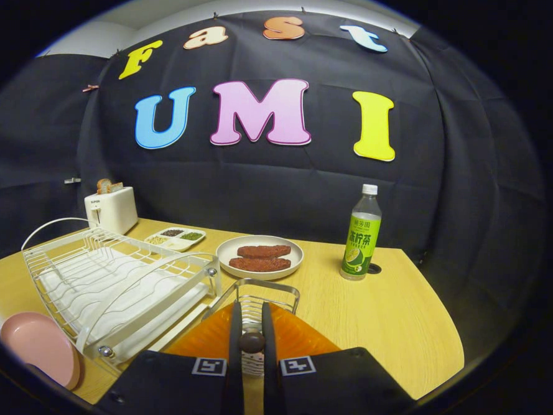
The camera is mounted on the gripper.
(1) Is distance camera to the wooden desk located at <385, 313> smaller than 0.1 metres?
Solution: No.
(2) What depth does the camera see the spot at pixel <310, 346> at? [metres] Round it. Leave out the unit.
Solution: 0.08
